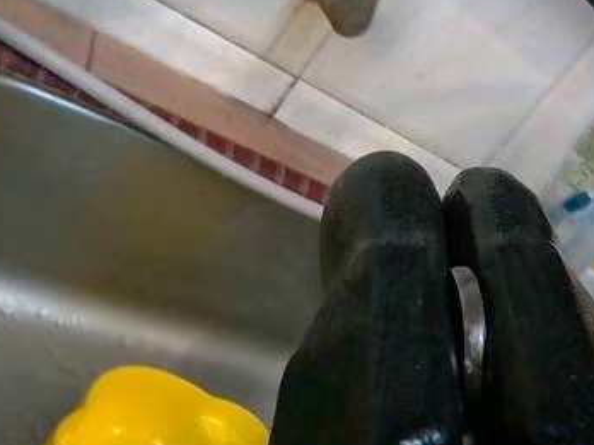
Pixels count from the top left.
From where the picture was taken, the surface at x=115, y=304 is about 451 mm away.
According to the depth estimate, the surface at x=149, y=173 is 402 mm from the camera.
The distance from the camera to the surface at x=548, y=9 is 489 mm.
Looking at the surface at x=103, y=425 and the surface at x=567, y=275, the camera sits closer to the surface at x=567, y=275.
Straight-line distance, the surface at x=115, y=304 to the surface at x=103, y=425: 100 mm.
